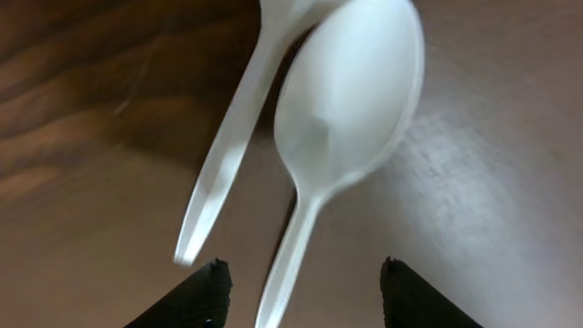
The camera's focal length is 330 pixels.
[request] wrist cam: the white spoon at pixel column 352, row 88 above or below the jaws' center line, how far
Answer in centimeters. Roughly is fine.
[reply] 5 cm up.
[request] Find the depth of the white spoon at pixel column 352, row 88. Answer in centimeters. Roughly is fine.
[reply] 10 cm.
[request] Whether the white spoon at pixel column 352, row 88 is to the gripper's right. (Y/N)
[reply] Y.
